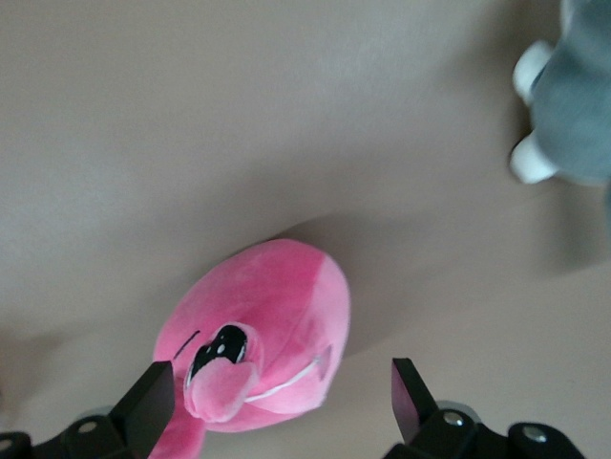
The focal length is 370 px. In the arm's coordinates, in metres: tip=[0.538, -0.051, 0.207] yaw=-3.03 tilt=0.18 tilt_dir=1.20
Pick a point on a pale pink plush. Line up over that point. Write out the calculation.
Pale pink plush: pixel (281, 291)
Spot straight below the gripper: (308, 252)
Error right in the image ≈ -0.017 m
Error up in the image ≈ -0.013 m
Image right, in the arm's axes = (cos(yaw), sin(yaw)) = (cos(-3.03), sin(-3.03)) = (-0.994, -0.111)
Image up, in the arm's axes = (-sin(yaw), cos(yaw)) = (0.111, -0.994)
Move = error right * image right + error up * image up = -0.017 * (-0.994, -0.111) + (-0.013) * (0.111, -0.994) = (0.015, 0.015) m
Goal = tip + move = (0.538, -0.051) + (0.015, 0.015) = (0.553, -0.036) m
Length of the move = sqrt(0.015^2 + 0.015^2) = 0.021 m
Lined up already (within 0.02 m)? 0.021 >= 0.02, so no
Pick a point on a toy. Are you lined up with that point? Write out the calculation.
Toy: pixel (563, 81)
Spot straight below the gripper: (308, 252)
Error right in the image ≈ 0.182 m
Error up in the image ≈ 0.131 m
Image right, in the arm's axes = (cos(yaw), sin(yaw)) = (cos(-3.03), sin(-3.03)) = (-0.994, -0.111)
Image up, in the arm's axes = (-sin(yaw), cos(yaw)) = (0.111, -0.994)
Move = error right * image right + error up * image up = 0.182 * (-0.994, -0.111) + 0.131 * (0.111, -0.994) = (-0.166, -0.150) m
Goal = tip + move = (0.538, -0.051) + (-0.166, -0.150) = (0.372, -0.201) m
Length of the move = sqrt((-0.166)^2 + (-0.150)^2) = 0.224 m
Lined up (within 0.02 m)? 0.224 >= 0.02, so no
